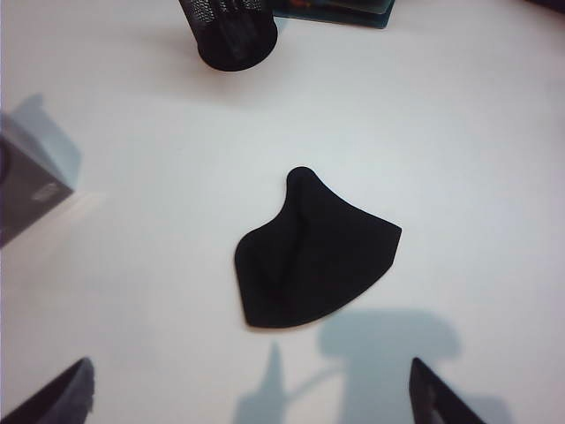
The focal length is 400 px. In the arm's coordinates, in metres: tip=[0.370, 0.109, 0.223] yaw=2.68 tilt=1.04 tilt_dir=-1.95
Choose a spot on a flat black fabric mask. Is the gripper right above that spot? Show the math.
Flat black fabric mask: at (313, 251)
Spot straight below the gripper: (316, 404)
Gap right in the image ≈ -0.001 m
Gap up in the image ≈ 0.102 m
Image right, in the arm's axes = (cos(yaw), sin(yaw)) = (cos(2.68), sin(2.68)) = (-0.895, 0.445)
Image up, in the arm's axes = (-sin(yaw), cos(yaw)) = (-0.445, -0.895)
Move = gap right × image right + gap up × image up = -0.001 × (-0.895, 0.445) + 0.102 × (-0.445, -0.895) = (-0.044, -0.092) m
New position = tip + move = (0.370, 0.109) + (-0.044, -0.092) = (0.326, 0.017) m
Distance to move = √((-0.044)² + (-0.092)²) = 0.102 m
Lined up (within 0.02 m)? 0.102 ≥ 0.02, so no
